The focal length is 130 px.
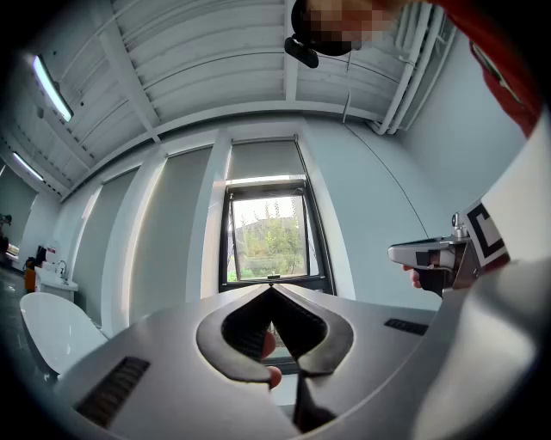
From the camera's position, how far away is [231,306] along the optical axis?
7.2cm

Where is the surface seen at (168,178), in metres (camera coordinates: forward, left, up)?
(1.169, 1.160, 0.469)

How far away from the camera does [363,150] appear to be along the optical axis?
1027 millimetres

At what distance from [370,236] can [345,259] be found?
0.708 ft

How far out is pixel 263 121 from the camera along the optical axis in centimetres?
122.3

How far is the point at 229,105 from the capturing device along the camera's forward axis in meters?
1.074

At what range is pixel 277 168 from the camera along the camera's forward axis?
1.168 metres

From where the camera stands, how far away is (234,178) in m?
1.123

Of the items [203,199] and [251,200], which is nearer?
[203,199]

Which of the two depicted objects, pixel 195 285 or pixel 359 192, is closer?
pixel 195 285

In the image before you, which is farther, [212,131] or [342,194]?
[212,131]

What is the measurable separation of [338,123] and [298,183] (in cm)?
104.7

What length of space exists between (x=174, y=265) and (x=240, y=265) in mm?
575

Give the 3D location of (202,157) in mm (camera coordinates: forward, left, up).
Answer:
(1272, 793, 709)

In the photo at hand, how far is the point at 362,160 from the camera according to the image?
37.74 inches

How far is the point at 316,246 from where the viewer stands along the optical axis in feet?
2.972

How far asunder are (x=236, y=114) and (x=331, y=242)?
5.565 ft

